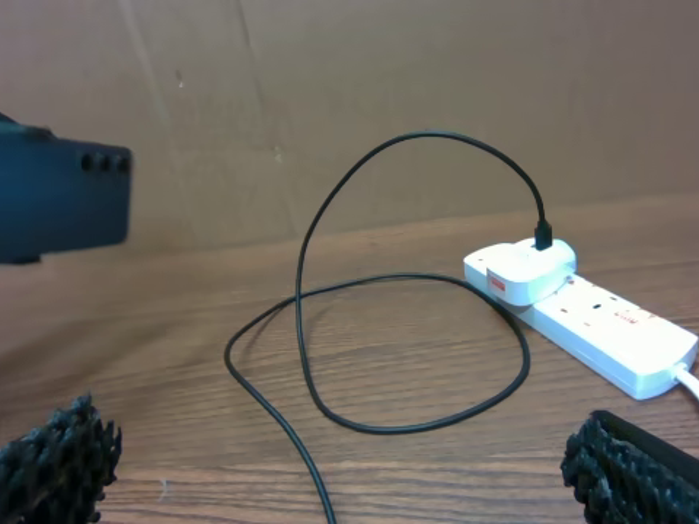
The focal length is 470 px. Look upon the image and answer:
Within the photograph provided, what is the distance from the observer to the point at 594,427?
0.301 feet

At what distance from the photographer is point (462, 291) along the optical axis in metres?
0.46

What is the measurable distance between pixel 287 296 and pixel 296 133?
21.3 centimetres

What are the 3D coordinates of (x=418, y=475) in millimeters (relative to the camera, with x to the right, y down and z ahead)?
(43, 131, 290)

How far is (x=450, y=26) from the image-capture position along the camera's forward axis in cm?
51.7

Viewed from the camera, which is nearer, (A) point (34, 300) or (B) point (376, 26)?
(B) point (376, 26)

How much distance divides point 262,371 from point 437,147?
1.123 feet

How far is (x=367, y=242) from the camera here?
59.8cm

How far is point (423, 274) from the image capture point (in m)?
0.50

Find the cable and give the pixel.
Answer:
(479,144)

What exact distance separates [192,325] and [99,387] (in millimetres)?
105

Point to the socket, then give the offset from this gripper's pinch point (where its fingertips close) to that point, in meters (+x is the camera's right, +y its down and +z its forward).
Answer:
(590,313), offset (0.180, 0.004, 0.256)

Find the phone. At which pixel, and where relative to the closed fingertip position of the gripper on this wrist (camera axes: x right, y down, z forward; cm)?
[8,189], offset (-20.2, -7.7, 18.2)

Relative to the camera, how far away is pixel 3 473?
66mm

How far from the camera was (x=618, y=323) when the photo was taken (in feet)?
1.10

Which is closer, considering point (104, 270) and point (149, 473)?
point (149, 473)

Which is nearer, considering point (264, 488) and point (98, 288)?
point (264, 488)

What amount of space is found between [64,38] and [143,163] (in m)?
0.17

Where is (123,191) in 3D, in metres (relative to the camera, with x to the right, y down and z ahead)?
(-0.170, -0.053, 0.355)

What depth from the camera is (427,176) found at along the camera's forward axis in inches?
23.48
